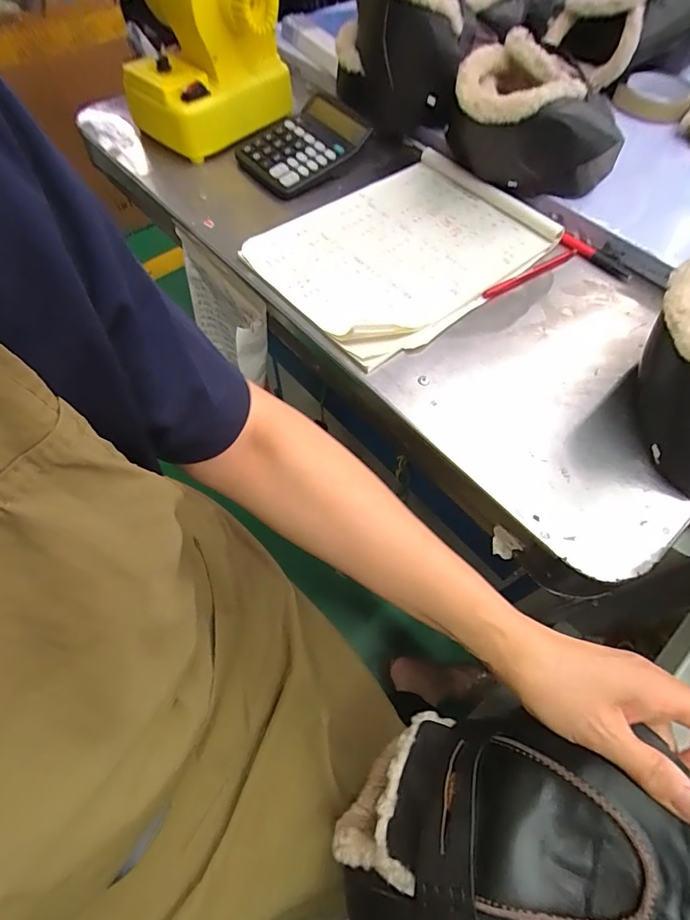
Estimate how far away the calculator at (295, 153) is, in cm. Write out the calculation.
Edges: (257, 182), (357, 117)
Actual size parallel to the image plane ≈ 15.0 cm
Size in pixels = √((357 - 257)² + (182 - 117)²) = 119 px
Focal length ≈ 450 px
Distance from the camera = focal length · actual size / size in pixels = 450 · 15.0 / 119 = 56.7 cm
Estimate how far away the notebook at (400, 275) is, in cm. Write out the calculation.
Edges: (239, 254), (561, 228)
Actual size parallel to the image plane ≈ 35.7 cm
Size in pixels = √((561 - 239)² + (254 - 228)²) = 323 px
Distance from the camera = focal length · actual size / size in pixels = 450 · 35.7 / 323 = 49.7 cm
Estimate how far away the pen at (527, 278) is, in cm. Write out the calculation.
Edges: (483, 298), (573, 253)
Actual size parallel to the image plane ≈ 10.9 cm
Size in pixels = √((573 - 483)² + (298 - 253)²) = 101 px
Distance from the camera = focal length · actual size / size in pixels = 450 · 10.9 / 101 = 48.6 cm
